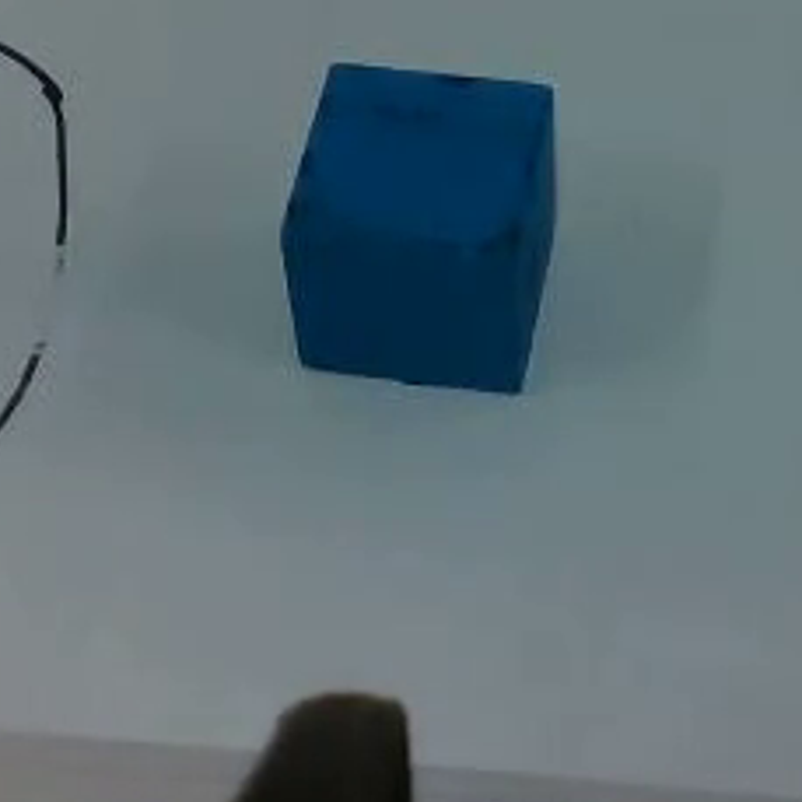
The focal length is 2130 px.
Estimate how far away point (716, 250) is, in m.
0.487
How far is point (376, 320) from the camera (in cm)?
44.9
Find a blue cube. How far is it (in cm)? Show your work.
Position in the image: (422, 208)
Edges: (401, 378), (434, 76)
Size in the image = sqrt((434 - 401)^2 + (378 - 76)^2) = 304 px
Physical size: about 6.6 cm
Depth = focal length * physical size / size in the image = 2130 * 6.6 / 304 = 46.2 cm
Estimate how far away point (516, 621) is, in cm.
42.6
